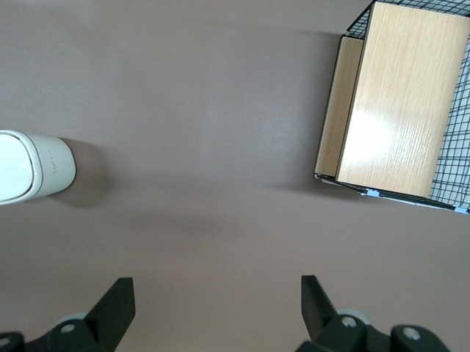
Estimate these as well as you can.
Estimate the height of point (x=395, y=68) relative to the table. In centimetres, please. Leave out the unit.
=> 16.4
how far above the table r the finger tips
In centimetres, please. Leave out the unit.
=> 47.1
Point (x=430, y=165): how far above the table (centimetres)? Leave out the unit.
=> 16.5
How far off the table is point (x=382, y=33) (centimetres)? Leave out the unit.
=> 16.3
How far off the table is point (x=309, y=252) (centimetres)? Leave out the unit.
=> 0.0
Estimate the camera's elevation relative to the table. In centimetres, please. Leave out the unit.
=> 61.9
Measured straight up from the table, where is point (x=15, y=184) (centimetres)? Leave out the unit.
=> 13.5
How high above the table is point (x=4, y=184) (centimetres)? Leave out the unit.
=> 13.5
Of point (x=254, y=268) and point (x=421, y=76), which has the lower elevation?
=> point (x=254, y=268)
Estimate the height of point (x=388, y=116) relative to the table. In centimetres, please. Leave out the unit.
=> 16.4
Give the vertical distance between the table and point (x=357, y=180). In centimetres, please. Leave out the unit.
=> 16.5
